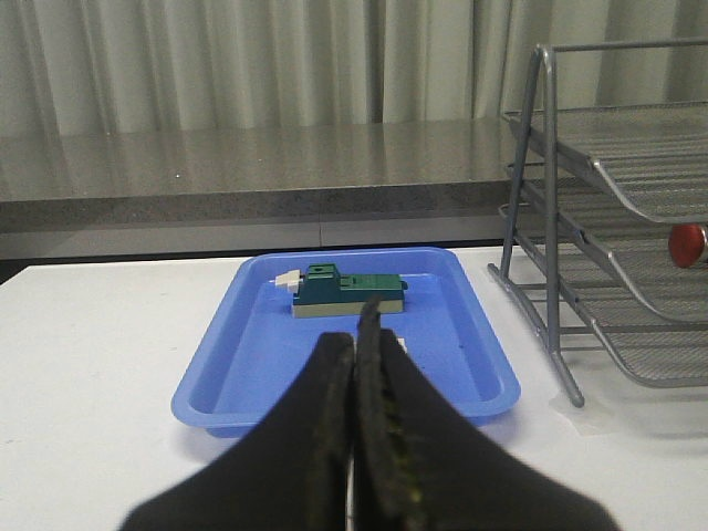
Is the camera more than 2m away from the point at [229, 47]?
1: No
2: Yes
1
Check if the tray @ [243, 364] is closer to camera than the point at [435, 100].
1: Yes
2: No
1
What's the distance to the point at [155, 311] from the camera position?
1: 0.61m
2: 1.30m
1
closest to cam between the point at [263, 230] and the point at [395, 125]?
1: the point at [395, 125]
2: the point at [263, 230]
2
Along the camera's viewing axis, how much farther is the point at [14, 76] than the point at [407, 228]?
1: 0.45m
2: 0.21m
1
